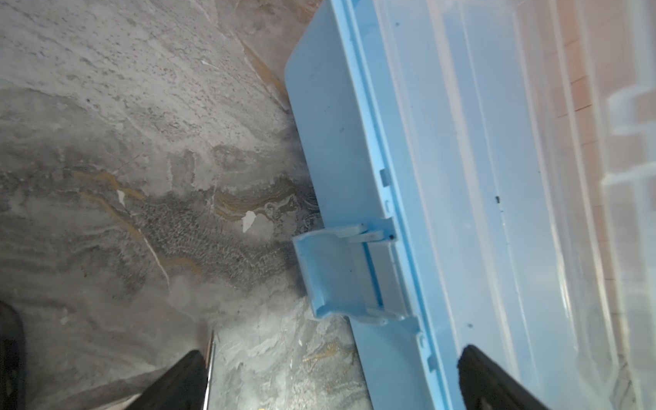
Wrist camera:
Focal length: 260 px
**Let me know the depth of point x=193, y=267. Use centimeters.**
14.1cm

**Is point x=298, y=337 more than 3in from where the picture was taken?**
yep

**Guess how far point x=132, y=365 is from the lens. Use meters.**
0.120m

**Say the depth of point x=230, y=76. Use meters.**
0.171m

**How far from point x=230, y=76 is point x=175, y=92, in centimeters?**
3.5cm

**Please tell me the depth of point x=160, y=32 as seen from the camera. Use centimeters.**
15.4cm

